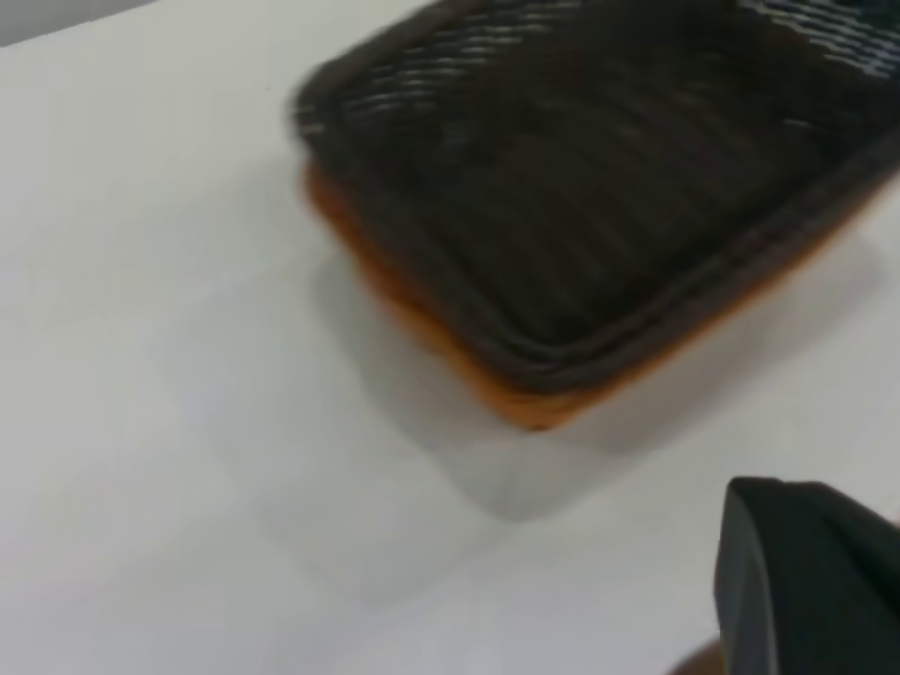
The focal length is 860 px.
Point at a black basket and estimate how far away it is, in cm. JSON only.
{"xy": [606, 169], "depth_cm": 48.1}
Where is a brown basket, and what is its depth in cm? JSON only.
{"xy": [422, 317], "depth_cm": 36.5}
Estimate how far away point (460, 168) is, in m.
0.476
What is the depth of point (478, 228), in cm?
45.9
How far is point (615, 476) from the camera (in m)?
0.447
